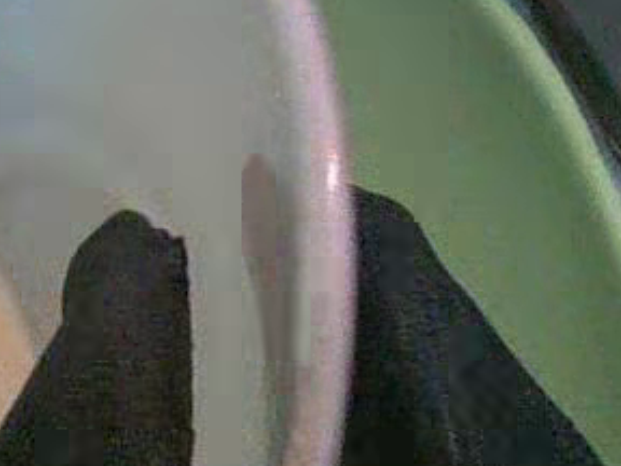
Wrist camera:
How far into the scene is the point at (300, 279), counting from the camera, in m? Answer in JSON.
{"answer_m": 0.069}
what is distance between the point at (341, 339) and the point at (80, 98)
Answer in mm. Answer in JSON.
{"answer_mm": 78}
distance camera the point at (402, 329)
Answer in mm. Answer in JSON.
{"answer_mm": 72}
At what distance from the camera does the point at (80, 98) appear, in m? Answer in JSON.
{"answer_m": 0.130}
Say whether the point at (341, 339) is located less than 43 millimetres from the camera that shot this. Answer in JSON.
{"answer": false}
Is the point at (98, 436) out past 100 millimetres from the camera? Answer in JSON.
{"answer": false}
